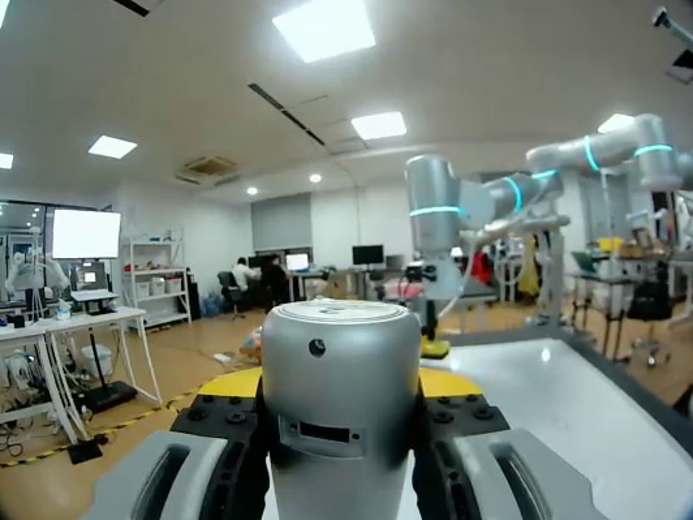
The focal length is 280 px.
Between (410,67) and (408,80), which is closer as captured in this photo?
(410,67)

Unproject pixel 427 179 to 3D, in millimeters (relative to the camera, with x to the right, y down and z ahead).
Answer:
(157, -155, 501)

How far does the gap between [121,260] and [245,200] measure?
292.7cm

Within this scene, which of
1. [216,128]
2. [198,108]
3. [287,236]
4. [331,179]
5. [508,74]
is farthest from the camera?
[287,236]

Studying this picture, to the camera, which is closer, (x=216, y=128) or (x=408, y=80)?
(x=408, y=80)

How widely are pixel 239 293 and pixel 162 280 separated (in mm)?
1520

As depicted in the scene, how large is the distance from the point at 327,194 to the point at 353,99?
2.82 metres

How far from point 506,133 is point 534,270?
2.15 m

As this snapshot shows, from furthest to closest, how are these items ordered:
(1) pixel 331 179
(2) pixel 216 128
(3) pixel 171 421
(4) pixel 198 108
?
(1) pixel 331 179 → (2) pixel 216 128 → (4) pixel 198 108 → (3) pixel 171 421

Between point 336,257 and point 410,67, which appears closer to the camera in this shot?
point 410,67

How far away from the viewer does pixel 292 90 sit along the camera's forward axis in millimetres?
2264

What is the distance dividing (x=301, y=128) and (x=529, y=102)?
2804mm

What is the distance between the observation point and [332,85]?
88.84 inches

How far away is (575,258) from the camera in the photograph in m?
1.92

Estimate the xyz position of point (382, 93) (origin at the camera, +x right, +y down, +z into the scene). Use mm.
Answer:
(370, -1702, 2440)

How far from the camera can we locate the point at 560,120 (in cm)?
251.7

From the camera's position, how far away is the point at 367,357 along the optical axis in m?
0.07

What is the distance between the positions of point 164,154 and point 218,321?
2.90 meters

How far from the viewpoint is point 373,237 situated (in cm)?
514.4

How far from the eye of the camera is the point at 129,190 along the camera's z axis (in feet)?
11.58

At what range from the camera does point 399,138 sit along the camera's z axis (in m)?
3.56

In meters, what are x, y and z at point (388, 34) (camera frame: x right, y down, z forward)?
(0.328, -1.718, 1.572)

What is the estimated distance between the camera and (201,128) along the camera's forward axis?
2.64 m
